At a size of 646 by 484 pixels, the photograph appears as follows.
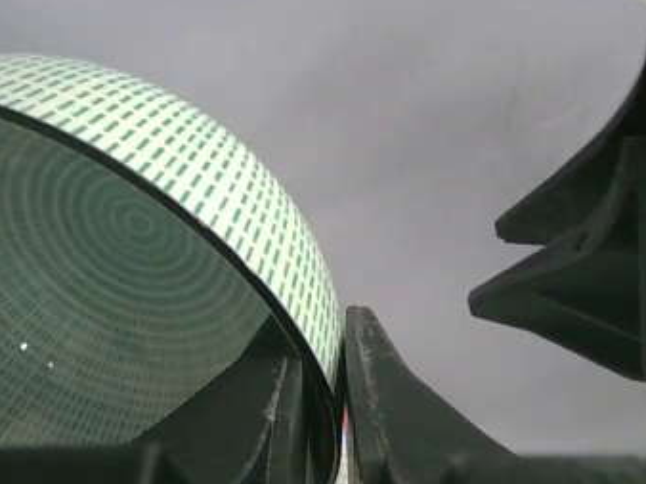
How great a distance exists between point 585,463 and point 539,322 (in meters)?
0.28

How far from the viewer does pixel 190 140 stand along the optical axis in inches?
4.61

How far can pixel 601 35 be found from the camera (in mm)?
424

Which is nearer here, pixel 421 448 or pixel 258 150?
pixel 421 448

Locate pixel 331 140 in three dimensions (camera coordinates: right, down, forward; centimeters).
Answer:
(0.6, -6.2, 46.0)

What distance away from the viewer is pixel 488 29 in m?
0.42

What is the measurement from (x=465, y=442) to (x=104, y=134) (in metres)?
0.06

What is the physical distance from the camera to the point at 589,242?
0.855 feet

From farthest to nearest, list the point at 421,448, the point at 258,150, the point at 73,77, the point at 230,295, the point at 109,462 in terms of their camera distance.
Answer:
1. the point at 258,150
2. the point at 230,295
3. the point at 73,77
4. the point at 421,448
5. the point at 109,462

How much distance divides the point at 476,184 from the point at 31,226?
1.170 ft

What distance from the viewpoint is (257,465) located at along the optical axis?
0.07 metres

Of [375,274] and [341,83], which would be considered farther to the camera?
[375,274]

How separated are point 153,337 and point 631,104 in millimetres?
209

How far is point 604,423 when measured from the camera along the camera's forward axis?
2.029ft

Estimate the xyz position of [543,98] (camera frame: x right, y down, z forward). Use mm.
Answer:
(132, -86, 446)

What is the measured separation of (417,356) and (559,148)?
192 mm

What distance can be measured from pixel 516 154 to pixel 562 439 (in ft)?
0.93

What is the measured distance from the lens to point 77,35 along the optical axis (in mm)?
421

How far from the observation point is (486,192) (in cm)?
48.3

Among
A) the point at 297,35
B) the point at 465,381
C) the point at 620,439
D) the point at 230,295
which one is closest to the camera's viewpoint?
the point at 230,295

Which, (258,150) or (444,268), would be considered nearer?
(258,150)

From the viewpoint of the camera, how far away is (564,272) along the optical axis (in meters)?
0.28

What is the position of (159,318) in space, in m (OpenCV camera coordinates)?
(-0.037, 0.017, 0.171)
